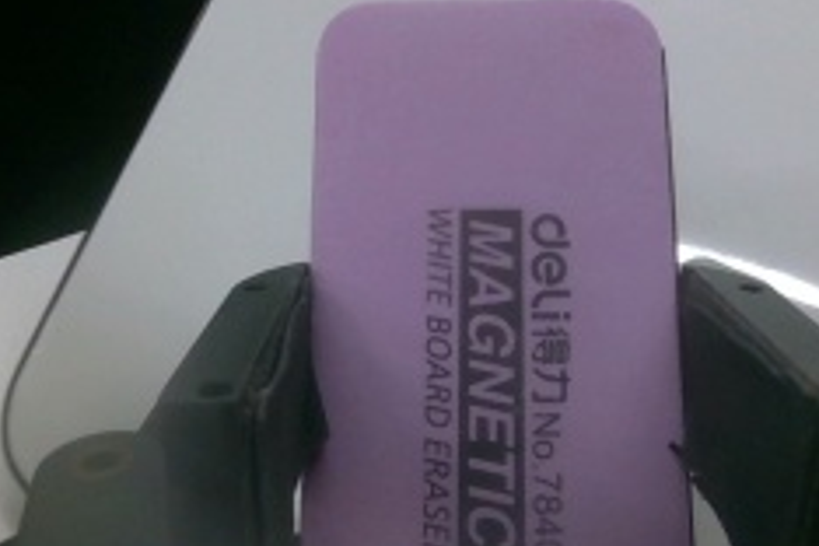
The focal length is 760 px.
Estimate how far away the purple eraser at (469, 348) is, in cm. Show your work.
Real span ≈ 4.3 cm
Edges: (316, 348), (673, 348)
Span in pixels = 673 - 316 = 357 px
Distance = focal length × real span / span in pixels = 760 × 4.3 / 357 = 9.2 cm
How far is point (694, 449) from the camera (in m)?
0.090
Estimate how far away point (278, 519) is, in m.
0.076
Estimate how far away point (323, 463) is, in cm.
9.1
